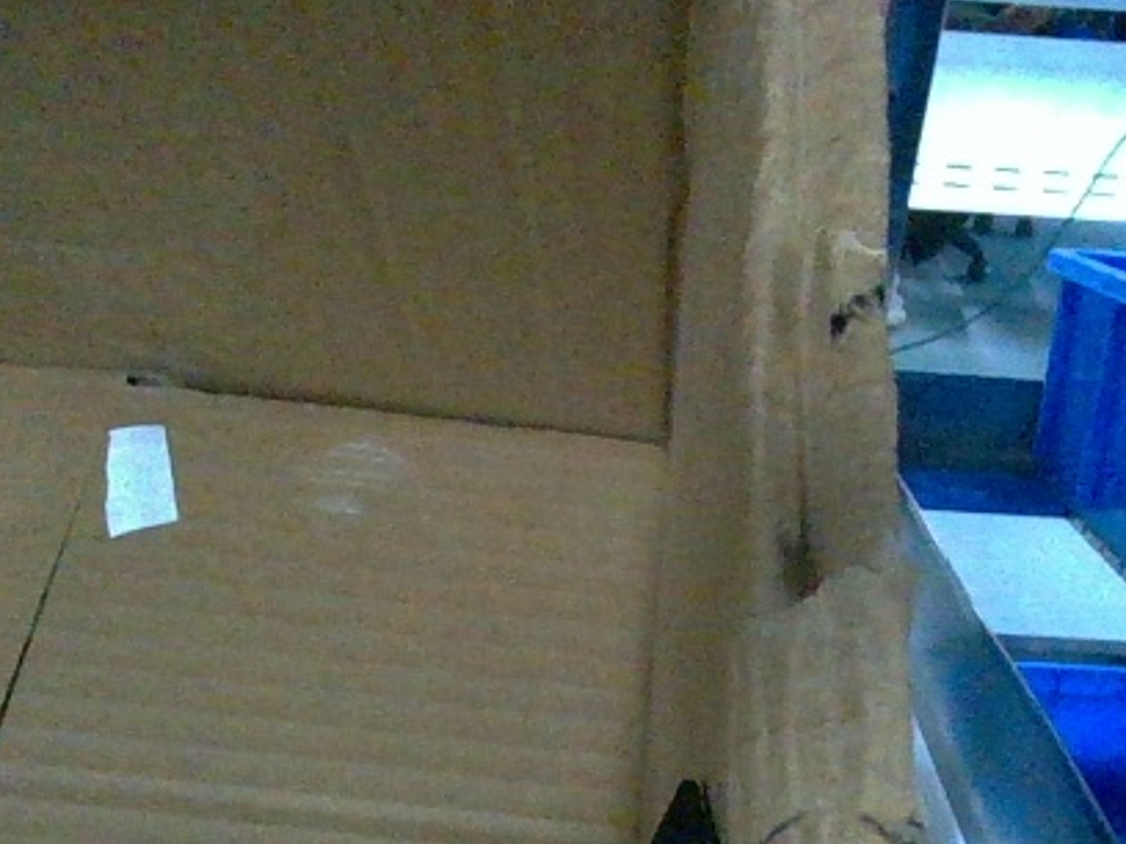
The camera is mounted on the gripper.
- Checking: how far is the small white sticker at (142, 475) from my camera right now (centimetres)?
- 27.9 cm
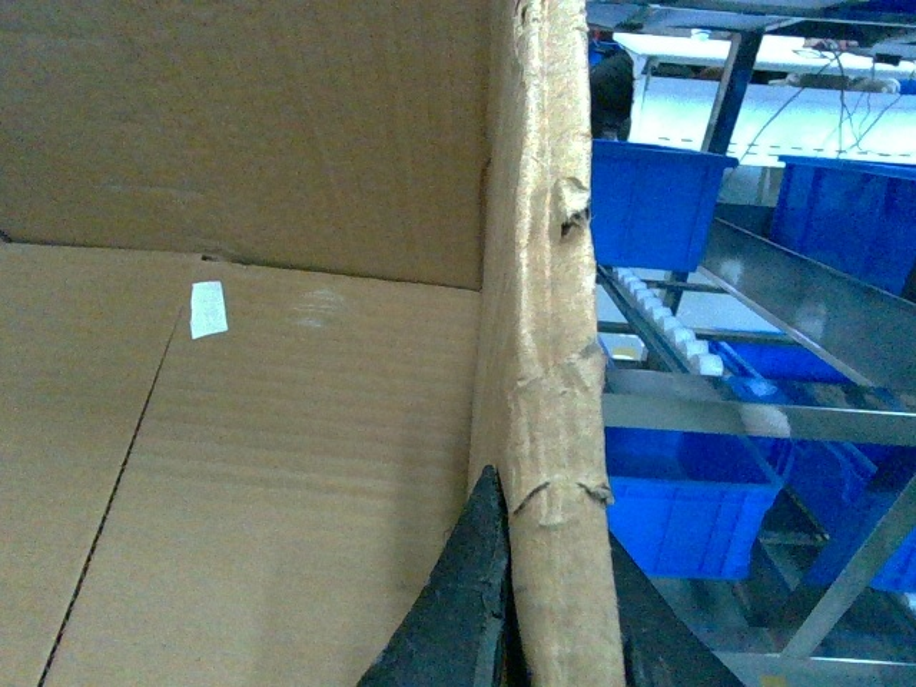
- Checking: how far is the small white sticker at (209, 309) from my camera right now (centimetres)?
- 29.0 cm
